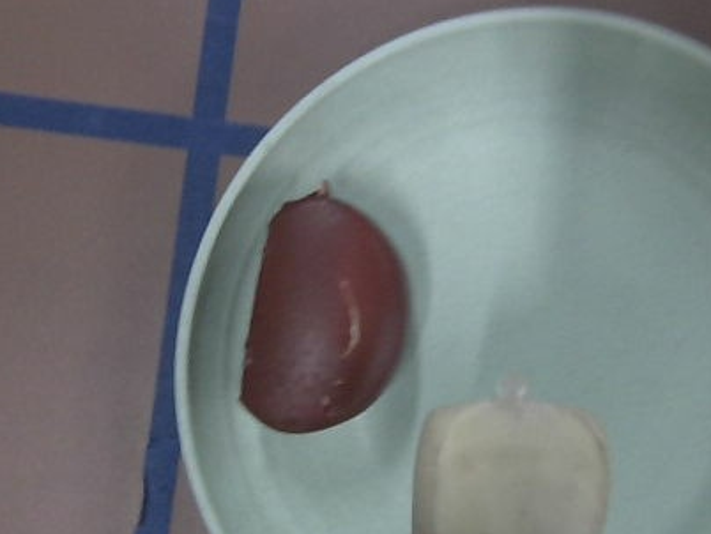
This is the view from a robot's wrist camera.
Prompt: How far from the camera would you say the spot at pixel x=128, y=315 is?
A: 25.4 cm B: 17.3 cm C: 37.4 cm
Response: A: 25.4 cm

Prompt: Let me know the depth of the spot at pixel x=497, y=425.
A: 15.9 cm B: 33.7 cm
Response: A: 15.9 cm

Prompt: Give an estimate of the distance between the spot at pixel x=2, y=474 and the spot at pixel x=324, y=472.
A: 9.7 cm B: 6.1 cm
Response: A: 9.7 cm

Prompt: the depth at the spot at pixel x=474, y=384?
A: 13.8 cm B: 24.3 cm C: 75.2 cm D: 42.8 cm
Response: B: 24.3 cm

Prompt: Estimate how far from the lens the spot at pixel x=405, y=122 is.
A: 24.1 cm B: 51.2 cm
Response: A: 24.1 cm

